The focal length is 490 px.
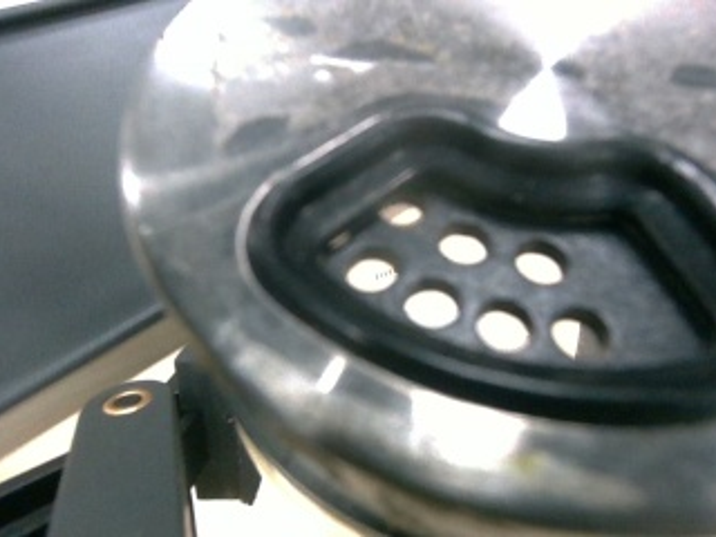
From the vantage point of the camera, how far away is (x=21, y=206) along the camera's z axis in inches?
8.20

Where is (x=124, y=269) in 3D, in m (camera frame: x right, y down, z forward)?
(-0.089, 0.000, 0.193)

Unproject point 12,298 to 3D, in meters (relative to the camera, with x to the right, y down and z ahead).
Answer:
(-0.123, 0.011, 0.183)

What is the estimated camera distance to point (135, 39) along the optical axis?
283 millimetres

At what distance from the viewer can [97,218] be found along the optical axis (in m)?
0.207

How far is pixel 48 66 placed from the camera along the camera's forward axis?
26.4 cm

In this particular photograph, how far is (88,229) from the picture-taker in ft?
0.667

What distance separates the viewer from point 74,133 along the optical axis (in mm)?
236

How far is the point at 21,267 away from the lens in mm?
191

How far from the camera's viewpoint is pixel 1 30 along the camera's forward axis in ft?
0.909
